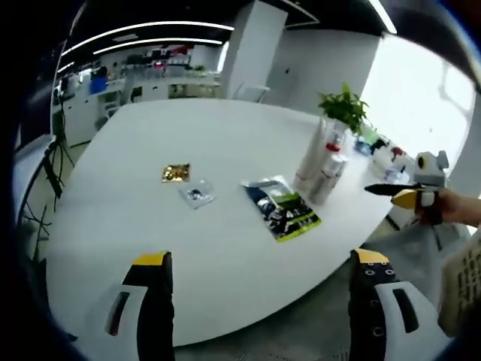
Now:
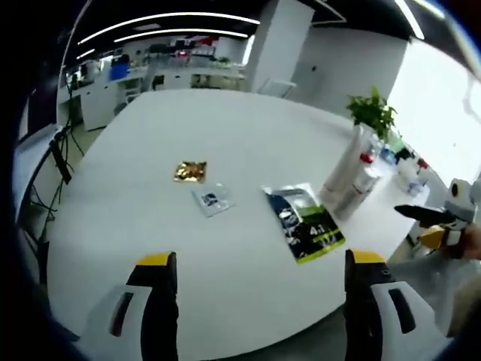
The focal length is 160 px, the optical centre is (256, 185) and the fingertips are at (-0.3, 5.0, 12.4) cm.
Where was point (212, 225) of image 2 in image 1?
[198, 215]
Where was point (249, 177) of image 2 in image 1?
[229, 173]
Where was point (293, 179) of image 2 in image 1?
[268, 173]
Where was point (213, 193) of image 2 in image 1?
[197, 189]
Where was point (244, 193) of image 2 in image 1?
[225, 187]
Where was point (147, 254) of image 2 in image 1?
[142, 253]
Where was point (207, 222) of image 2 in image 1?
[193, 213]
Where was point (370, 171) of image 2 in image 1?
[336, 157]
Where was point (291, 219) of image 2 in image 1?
[268, 206]
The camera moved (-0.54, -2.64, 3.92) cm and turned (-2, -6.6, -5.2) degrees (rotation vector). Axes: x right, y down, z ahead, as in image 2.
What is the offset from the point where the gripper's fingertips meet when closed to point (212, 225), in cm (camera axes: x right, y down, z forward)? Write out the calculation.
In image 1: (198, 215)
Lens distortion: small
Without the rotation = (198, 215) rotated by (2, 6.6, 5.2) degrees = (216, 204)
Disparity in y = 204 - 225 = -21 px
Pixels from centre = 204 - 185 = 19 px
Depth = (focal length * move down - pixels from centre * move ahead) / disparity = (160 * (-2.64) - 19 * 3.92) / (-21) = (-422.4 - 74.48) / (-21) = -496.88 / (-21) = 23.7 cm
Right of the camera ≈ -6.8 cm
Down from the camera ≈ 6.2 cm
From the fingertips = (right, down, depth) - fingertips = (-6.8, 6.2, 23.7) - (-0.3, 5.0, 12.4) = (-6.5, 1.2, 11.3) cm
Would closing now pinch that exact spot? no
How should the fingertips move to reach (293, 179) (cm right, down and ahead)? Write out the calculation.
In image 1: (268, 173)
Lens distortion: small
Without the rotation = (268, 173) rotated by (2, 6.6, 5.2) degrees = (288, 169)
Disparity in y = 169 - 179 = -10 px
Pixels from centre = 169 - 185 = -16 px
Depth = (focal length * move down - pixels from centre * move ahead) / disparity = (160 * (-2.64) - (-16) * 3.92) / (-10) = (-422.4 - (-62.72)) / (-10) = -359.68 / (-10) = 36.0 cm
Right of the camera ≈ 8.5 cm
Down from the camera ≈ -1.3 cm
From the fingertips = (right, down, depth) - fingertips = (8.5, -1.3, 36.0) - (-0.3, 5.0, 12.4) = (8.8, -6.3, 23.6) cm
Would closing now pinch that exact spot? no
